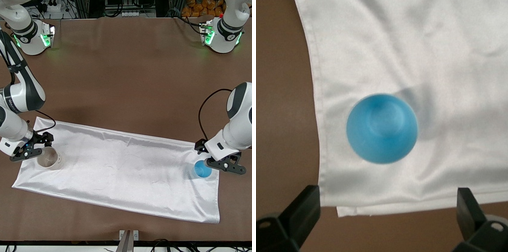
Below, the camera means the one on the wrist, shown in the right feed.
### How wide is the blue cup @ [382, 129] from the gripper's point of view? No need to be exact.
About 8 centimetres

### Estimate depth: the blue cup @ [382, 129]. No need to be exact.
About 25 centimetres

